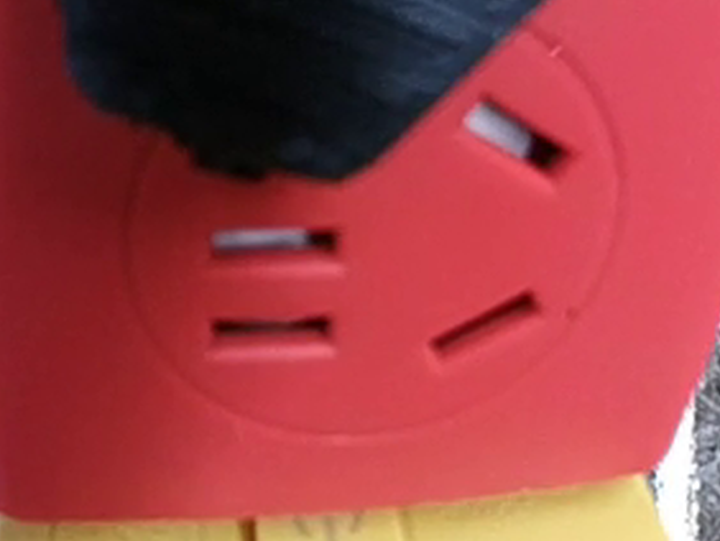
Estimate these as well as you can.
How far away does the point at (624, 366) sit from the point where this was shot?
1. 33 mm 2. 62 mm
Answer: 2.
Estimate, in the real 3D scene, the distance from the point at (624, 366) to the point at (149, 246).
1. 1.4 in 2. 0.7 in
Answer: 1.
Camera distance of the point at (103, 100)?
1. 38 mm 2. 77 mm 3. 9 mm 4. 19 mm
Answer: 1.
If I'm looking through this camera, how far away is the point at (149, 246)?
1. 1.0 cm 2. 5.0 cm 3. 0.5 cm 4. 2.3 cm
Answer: 2.
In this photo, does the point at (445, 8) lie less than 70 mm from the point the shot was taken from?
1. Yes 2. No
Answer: 1.
